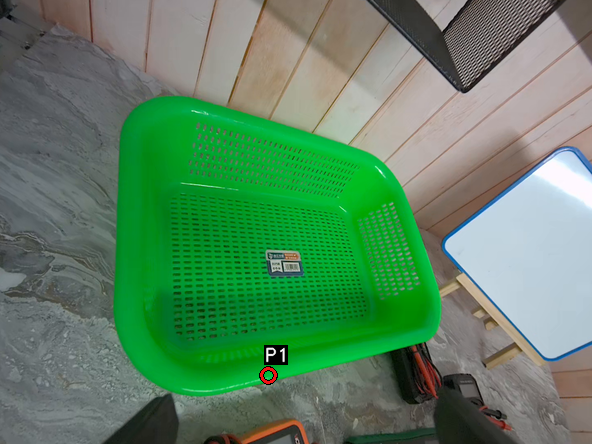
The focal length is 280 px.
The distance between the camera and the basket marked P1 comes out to 9 inches.
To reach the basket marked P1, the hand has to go left.
